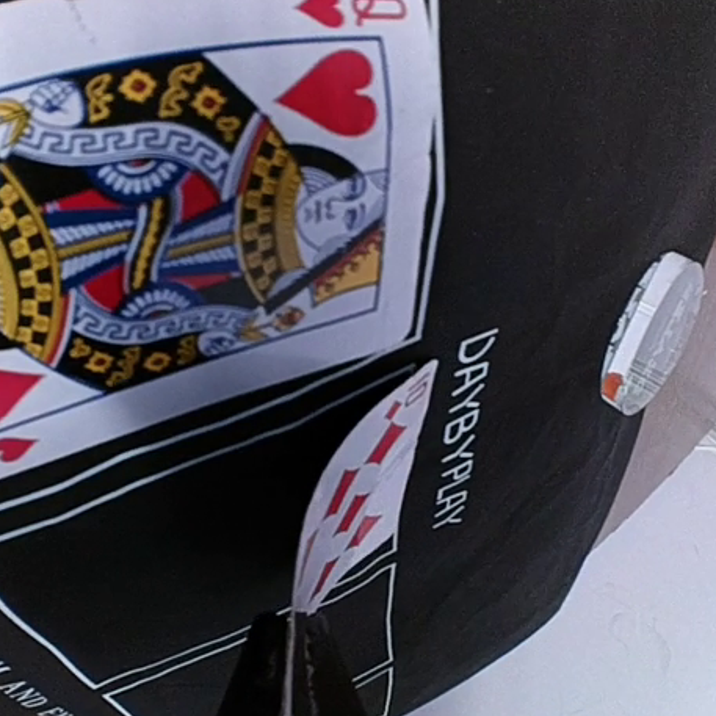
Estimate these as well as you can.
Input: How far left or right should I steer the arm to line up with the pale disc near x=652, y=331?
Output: 11.6 cm right
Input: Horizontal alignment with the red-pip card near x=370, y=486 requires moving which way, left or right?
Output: Right
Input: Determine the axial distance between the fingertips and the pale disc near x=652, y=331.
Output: 7.0 cm
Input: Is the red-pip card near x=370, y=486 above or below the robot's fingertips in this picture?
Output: Above
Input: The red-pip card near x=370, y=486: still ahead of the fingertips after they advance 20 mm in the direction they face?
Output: Yes
